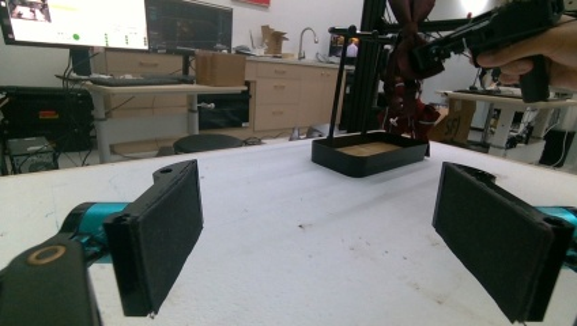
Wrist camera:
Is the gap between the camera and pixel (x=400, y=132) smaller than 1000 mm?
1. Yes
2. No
1.
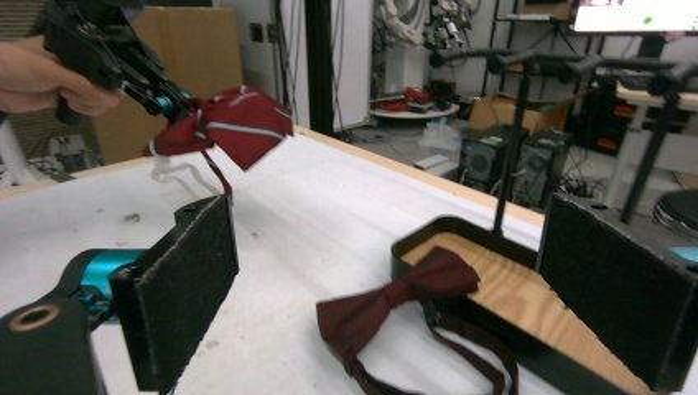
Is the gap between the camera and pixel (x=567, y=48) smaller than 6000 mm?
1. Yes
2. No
1.
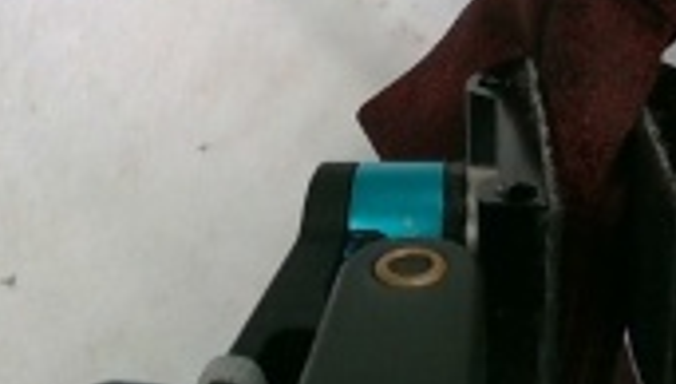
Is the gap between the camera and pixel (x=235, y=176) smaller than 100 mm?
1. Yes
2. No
2.
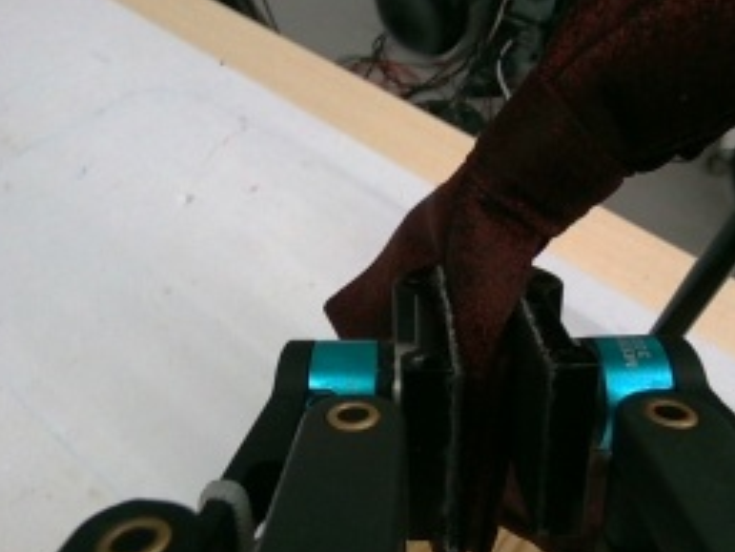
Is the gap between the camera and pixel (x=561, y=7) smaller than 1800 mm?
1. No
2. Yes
2.
